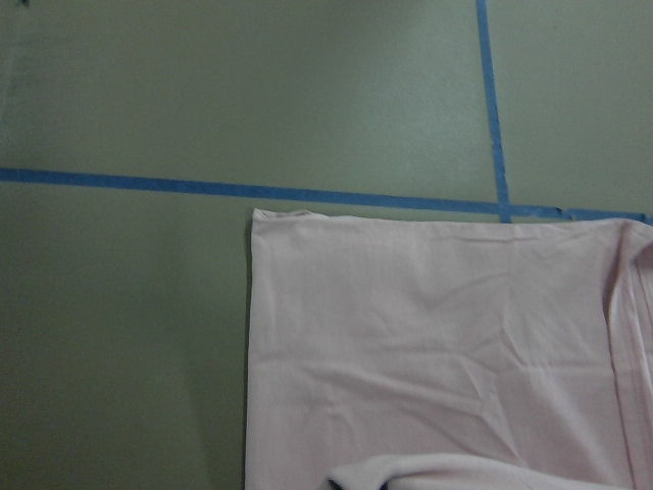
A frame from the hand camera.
| depth of pixel x=111, y=207 (mm) | 350 |
| pixel x=535, y=125 distance from lens (mm) | 420 |
| depth reading for pixel x=349, y=209 (mm) | 373 |
| pixel x=355, y=128 → pixel x=111, y=207 length (mm) | 200 |
